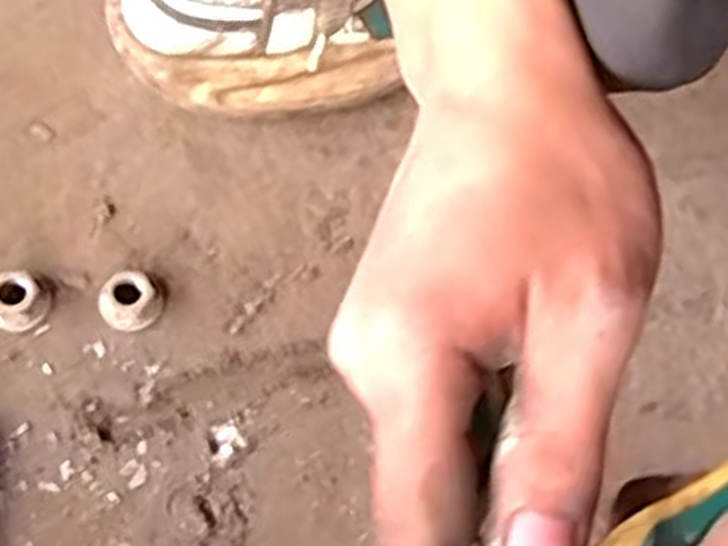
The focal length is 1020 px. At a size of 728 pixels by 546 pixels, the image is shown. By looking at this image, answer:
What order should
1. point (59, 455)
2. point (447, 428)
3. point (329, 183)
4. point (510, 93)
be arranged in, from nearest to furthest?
point (447, 428), point (510, 93), point (59, 455), point (329, 183)

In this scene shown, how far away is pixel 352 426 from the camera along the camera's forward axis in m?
0.396

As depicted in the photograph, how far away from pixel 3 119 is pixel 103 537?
0.186 metres

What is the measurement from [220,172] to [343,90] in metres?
0.064

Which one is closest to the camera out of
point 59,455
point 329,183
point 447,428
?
point 447,428

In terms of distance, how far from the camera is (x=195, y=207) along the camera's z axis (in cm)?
42.8

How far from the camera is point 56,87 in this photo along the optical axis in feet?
1.459

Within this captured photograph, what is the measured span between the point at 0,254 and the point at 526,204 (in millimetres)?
266

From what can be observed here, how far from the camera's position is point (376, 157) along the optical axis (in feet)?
1.447

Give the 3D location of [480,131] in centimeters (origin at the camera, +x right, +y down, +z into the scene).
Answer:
(2.7, -3.2, 23.4)

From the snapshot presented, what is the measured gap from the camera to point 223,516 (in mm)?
381

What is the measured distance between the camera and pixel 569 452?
8.37 inches

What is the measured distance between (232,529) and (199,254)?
11.3cm

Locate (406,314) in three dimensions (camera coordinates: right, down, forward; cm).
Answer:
(0.9, 0.9, 21.7)

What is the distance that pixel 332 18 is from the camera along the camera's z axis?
1.290 ft

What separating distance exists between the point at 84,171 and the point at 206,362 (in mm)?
101

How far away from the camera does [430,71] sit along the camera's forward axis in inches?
10.12

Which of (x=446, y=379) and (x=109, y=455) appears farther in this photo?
(x=109, y=455)

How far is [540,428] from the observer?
21.4 cm

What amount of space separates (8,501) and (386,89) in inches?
9.01

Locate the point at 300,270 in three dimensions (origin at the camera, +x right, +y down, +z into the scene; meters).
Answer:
(-0.026, -0.001, 0.420)

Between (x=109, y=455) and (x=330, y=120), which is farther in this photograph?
(x=330, y=120)

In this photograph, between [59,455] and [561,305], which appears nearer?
[561,305]
